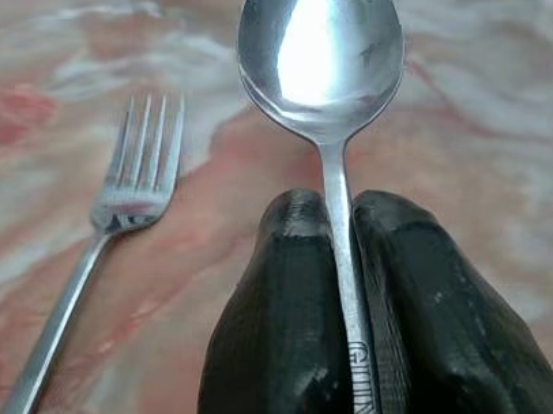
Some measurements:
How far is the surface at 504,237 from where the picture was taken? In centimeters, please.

about 15.8 cm

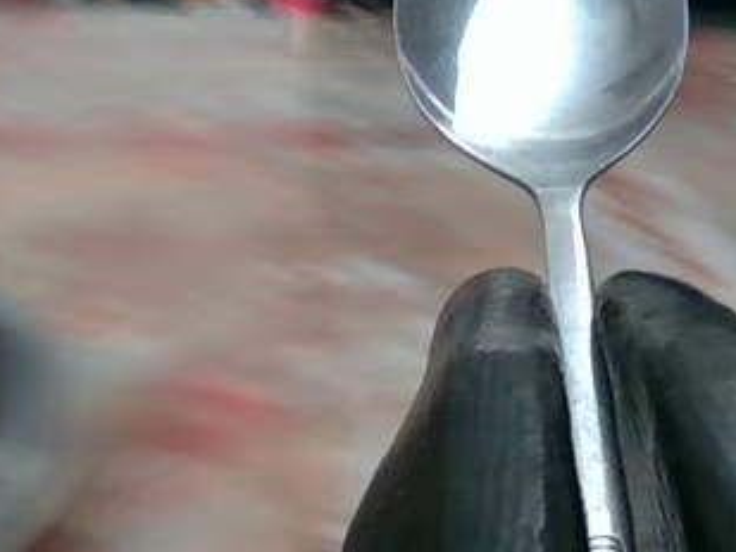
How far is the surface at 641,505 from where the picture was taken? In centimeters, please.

about 7.3 cm

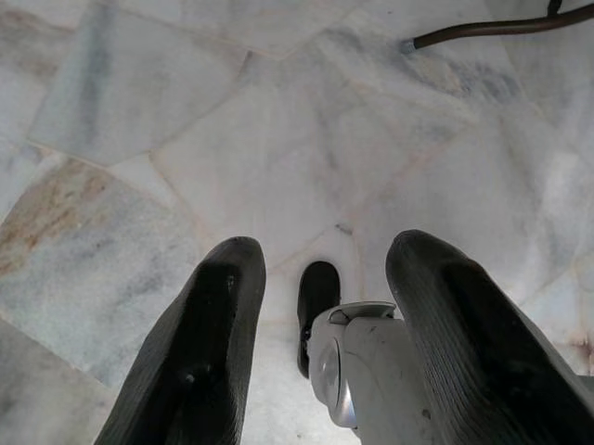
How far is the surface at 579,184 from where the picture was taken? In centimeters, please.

about 67.9 cm

